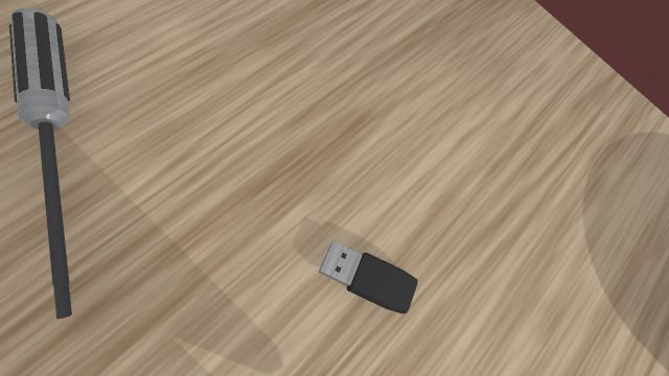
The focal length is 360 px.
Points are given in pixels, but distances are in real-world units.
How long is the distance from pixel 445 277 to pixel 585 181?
0.296ft

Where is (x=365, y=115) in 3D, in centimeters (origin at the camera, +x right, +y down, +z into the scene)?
(1.4, -3.2, 15.9)

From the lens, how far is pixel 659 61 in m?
1.21

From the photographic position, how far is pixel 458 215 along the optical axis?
151 mm

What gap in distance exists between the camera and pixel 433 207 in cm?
15.0

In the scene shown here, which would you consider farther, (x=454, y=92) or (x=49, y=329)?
(x=454, y=92)

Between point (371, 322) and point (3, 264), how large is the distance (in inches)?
4.84

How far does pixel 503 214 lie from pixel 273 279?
10.2cm

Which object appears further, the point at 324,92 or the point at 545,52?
the point at 545,52

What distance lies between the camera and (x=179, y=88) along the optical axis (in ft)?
0.48

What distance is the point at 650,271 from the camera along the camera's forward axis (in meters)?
0.16

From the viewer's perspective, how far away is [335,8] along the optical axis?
6.94 inches

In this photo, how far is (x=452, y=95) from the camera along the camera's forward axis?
17.2 cm

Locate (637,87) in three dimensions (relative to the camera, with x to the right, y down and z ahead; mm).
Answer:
(968, -323, 1141)

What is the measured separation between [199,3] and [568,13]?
1430 mm

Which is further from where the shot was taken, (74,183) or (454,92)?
(454,92)

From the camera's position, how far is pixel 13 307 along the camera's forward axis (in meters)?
0.11
